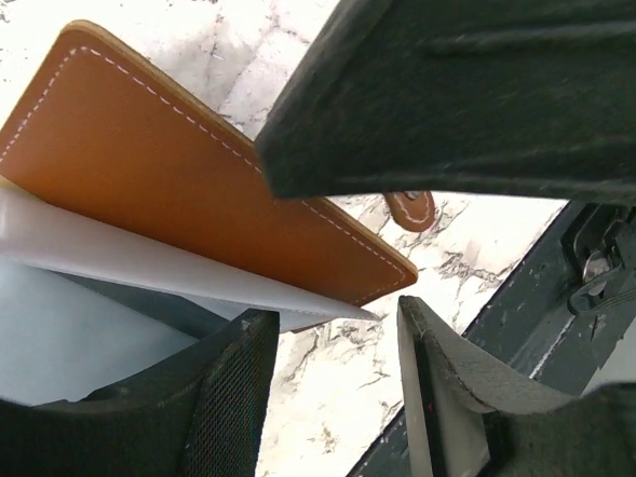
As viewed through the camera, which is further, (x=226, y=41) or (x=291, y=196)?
(x=226, y=41)

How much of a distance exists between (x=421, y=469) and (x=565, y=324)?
23.9 cm

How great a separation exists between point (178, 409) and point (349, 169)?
4.3 centimetres

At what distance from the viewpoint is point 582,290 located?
283 millimetres

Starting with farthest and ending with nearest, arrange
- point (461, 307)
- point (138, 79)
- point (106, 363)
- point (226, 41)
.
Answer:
point (461, 307) → point (226, 41) → point (106, 363) → point (138, 79)

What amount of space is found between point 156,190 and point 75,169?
1.6 cm

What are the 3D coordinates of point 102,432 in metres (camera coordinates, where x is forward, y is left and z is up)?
(0.047, 0.021, -0.019)

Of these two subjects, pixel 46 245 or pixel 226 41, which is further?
pixel 226 41

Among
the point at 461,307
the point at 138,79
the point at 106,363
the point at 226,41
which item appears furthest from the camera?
the point at 461,307

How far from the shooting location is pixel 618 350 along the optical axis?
12.90 inches

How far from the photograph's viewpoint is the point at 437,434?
79 mm

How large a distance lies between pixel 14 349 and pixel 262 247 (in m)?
0.080

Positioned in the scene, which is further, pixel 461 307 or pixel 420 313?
pixel 461 307

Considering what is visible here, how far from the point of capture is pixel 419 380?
0.322ft

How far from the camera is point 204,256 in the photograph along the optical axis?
0.378 ft

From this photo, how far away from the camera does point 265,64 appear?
0.175m

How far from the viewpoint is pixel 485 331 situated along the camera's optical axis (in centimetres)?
25.4

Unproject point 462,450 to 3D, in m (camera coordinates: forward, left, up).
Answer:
(0.061, -0.020, -0.029)

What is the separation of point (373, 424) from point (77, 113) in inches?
7.26

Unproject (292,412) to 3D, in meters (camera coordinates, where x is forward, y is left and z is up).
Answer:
(0.197, 0.010, -0.073)

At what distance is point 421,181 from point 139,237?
0.218 ft

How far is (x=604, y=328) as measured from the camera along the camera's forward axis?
1.024 ft

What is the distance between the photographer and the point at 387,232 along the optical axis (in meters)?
0.211
